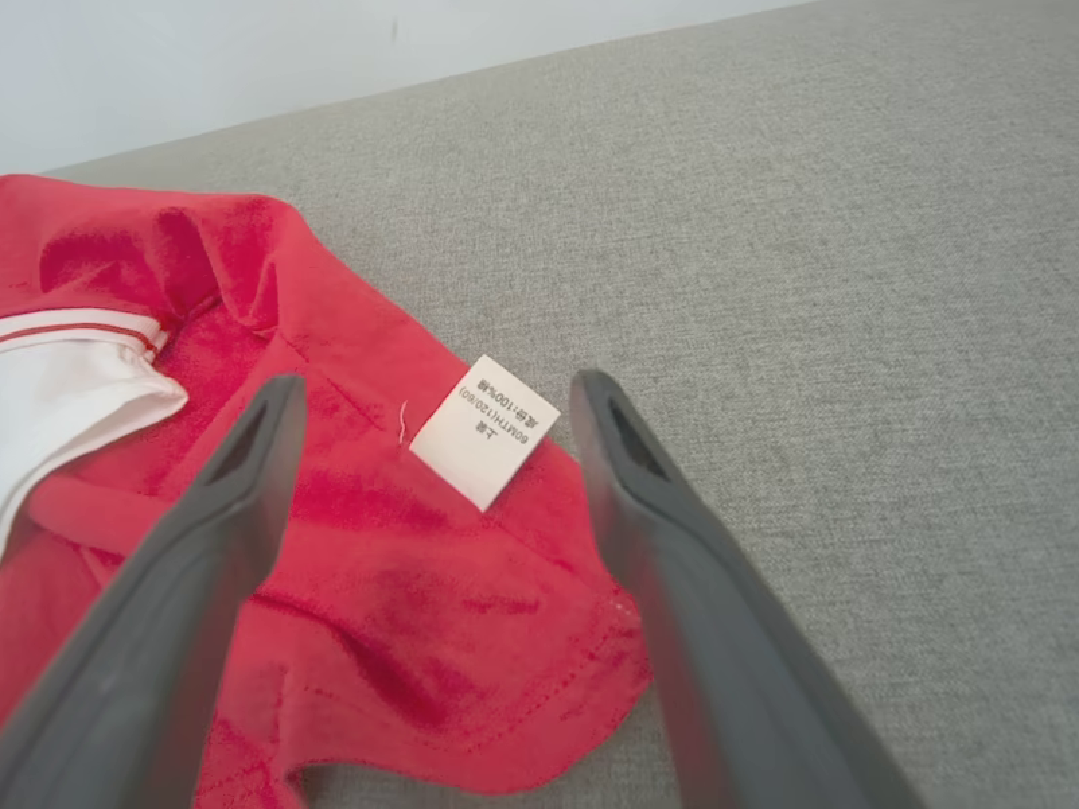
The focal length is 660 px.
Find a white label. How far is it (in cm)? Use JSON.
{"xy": [493, 420], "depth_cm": 17.1}
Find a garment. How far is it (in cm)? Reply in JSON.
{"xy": [439, 658], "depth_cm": 13.8}
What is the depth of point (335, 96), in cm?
61.5
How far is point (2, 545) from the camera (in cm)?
17.7
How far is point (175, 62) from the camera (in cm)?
60.4
